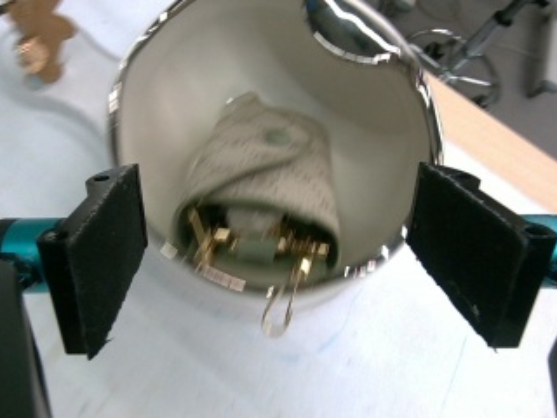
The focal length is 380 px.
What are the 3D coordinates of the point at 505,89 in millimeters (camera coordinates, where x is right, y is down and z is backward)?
(807, -427, -1416)

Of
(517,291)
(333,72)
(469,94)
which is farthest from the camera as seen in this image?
(469,94)

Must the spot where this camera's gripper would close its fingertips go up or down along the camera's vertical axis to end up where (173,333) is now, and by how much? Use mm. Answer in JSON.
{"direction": "down", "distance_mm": 58}

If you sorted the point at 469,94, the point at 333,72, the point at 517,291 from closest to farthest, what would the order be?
the point at 517,291
the point at 333,72
the point at 469,94

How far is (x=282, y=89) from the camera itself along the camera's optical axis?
7.40 inches

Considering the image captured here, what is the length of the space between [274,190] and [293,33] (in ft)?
0.246

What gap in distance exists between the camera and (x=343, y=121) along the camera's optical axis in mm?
175

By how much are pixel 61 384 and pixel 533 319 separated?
28.5 cm

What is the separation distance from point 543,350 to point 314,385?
159mm

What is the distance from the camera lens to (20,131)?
0.203 metres

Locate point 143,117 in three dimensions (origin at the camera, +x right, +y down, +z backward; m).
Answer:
(-0.058, -0.039, -0.158)

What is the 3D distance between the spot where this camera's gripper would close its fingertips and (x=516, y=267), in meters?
0.059

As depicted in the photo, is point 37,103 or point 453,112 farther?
point 453,112

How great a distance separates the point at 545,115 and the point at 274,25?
1.594 metres

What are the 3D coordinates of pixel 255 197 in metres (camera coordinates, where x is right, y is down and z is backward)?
(-0.008, -0.004, -0.130)

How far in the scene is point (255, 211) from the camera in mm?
133

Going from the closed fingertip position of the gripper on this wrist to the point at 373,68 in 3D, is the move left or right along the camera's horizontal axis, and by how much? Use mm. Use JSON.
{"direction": "right", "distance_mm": 36}

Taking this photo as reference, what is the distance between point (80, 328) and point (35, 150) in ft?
0.571

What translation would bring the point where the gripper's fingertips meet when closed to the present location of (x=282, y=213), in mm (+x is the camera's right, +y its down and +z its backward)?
(2, -5, -20)

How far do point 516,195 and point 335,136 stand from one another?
0.195 m

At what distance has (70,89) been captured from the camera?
0.207 m

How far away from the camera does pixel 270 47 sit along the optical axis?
175 millimetres

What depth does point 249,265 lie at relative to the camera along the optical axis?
138mm

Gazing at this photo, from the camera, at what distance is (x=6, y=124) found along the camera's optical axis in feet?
0.663

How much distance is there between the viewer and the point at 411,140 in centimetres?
15.6

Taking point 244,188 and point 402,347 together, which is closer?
point 244,188

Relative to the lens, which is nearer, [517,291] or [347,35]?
[517,291]
